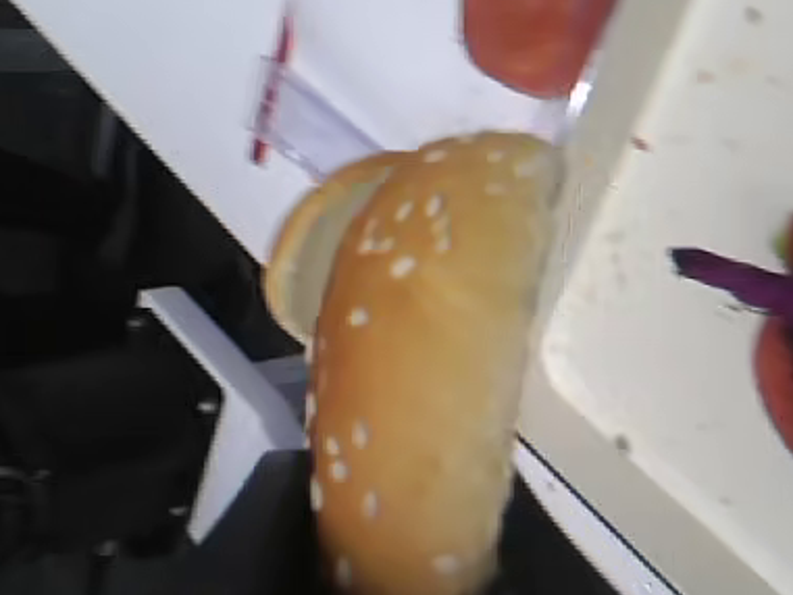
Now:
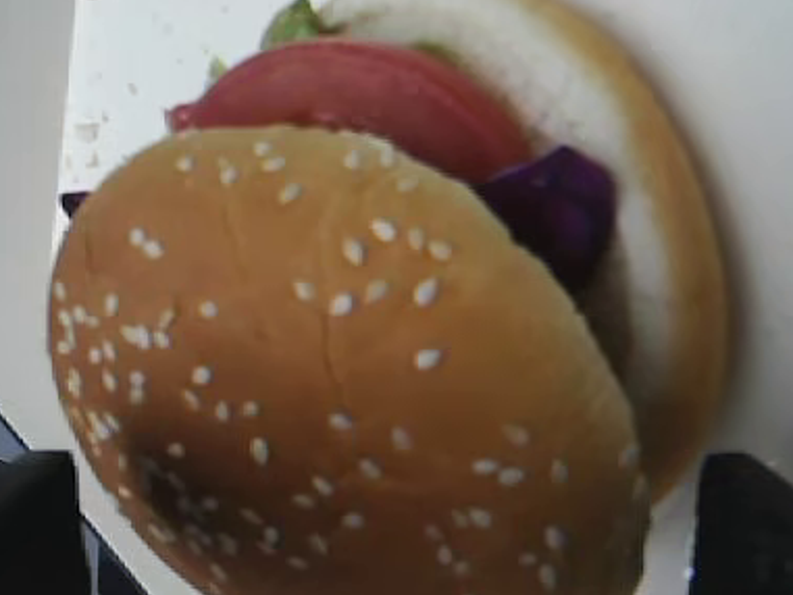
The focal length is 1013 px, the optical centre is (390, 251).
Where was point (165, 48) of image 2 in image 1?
[705, 183]
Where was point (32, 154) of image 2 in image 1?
[563, 249]
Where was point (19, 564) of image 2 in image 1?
on the gripper
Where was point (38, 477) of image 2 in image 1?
on the gripper
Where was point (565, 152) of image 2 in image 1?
out of view
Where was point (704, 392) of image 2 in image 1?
out of view
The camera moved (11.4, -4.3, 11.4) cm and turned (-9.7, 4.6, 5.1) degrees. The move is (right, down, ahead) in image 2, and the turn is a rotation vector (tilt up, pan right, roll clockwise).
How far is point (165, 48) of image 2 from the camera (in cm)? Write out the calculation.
Match in image 1: (705, 183)
Lens distortion: small
Without the rotation = (705, 183) rotated by (9.7, -4.6, -5.1) degrees = (610, -14)
Disparity in x = 610 - 165 = 445 px
Pixels from centre = 610 - 390 = 220 px
Depth = (focal length * move right - pixels from centre * move ahead) / disparity = (1013 * 11.4 - 220 * 11.4) / 445 = (11548.2 - 2508) / 445 = 9040.2 / 445 = 20.3 cm
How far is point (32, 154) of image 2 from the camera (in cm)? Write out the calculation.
Match in image 1: (563, 249)
Lens distortion: small
Without the rotation = (563, 249) rotated by (9.7, -4.6, -5.1) degrees = (474, 65)
Disparity in x = 474 - 32 = 442 px
Pixels from centre = 474 - 390 = 84 px
Depth = (focal length * move right - pixels from centre * move ahead) / disparity = (1013 * 11.4 - 84 * 11.4) / 442 = (11548.2 - 957.6) / 442 = 10590.6 / 442 = 24.0 cm
